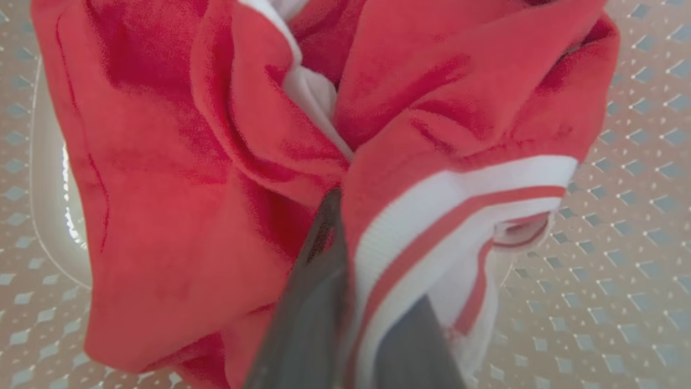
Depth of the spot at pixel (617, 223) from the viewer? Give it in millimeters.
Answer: 173 mm.
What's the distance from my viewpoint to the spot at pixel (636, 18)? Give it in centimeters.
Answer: 15.8 cm.
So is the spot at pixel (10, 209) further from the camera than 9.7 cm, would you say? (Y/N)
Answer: Y.
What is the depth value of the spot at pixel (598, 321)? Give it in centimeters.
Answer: 17.1 cm.
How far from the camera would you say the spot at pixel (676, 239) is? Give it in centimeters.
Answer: 14.9 cm.
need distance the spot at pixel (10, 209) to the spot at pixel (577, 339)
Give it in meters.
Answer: 0.260 m.
